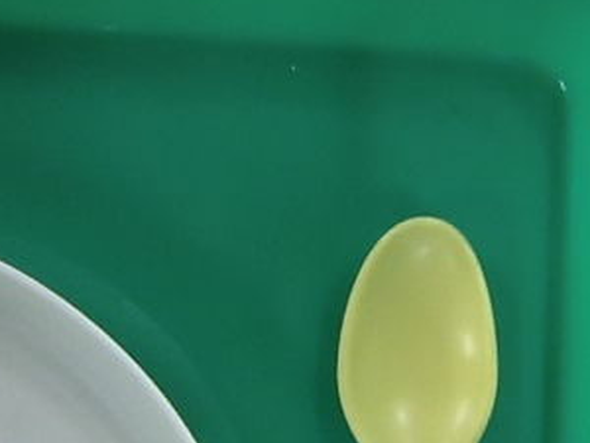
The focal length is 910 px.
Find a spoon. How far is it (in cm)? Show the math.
Pixel: (417, 394)
Opposite edges: (353, 433), (482, 433)
Size in pixels = 482 - 353 = 129 px
Real size ≈ 2.6 cm
Depth = focal length * real size / size in pixels = 910 * 2.6 / 129 = 18.3 cm
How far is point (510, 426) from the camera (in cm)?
19.6
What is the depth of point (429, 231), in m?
0.188
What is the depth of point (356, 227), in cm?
19.4
